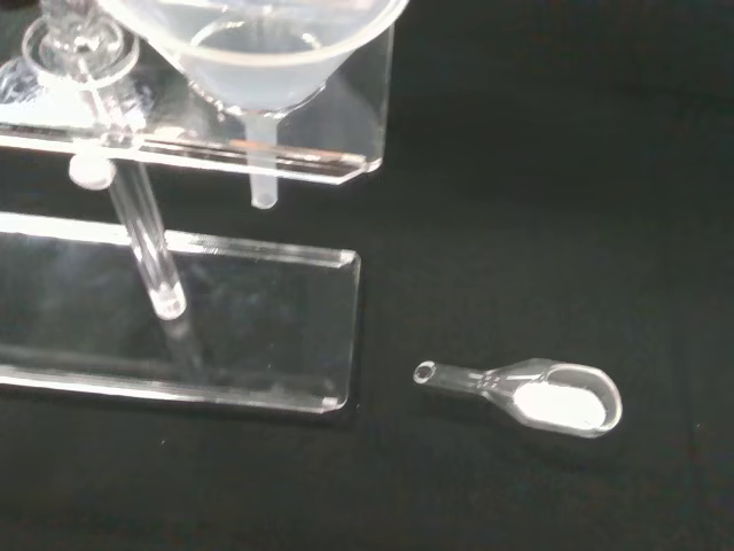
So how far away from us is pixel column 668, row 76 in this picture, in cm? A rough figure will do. 52 cm.
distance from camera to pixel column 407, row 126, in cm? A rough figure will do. 47 cm.
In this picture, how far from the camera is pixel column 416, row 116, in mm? 476 mm.
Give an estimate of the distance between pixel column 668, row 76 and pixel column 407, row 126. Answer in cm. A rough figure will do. 20 cm.
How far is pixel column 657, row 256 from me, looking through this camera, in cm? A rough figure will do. 43 cm.
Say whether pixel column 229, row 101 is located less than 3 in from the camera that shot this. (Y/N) N.
